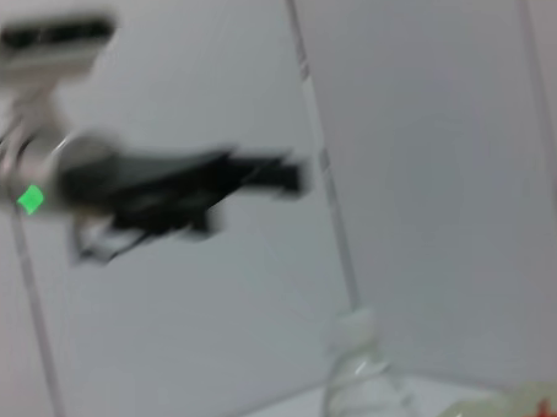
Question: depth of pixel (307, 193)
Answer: ~101.0 centimeters

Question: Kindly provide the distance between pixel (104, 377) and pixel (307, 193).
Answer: ~34.7 centimeters

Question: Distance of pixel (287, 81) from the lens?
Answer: ~100.0 centimeters

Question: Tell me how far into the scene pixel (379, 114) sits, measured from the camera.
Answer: ~88.4 centimeters

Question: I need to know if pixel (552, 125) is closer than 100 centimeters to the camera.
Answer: yes

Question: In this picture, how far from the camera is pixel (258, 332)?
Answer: ~97.2 centimeters

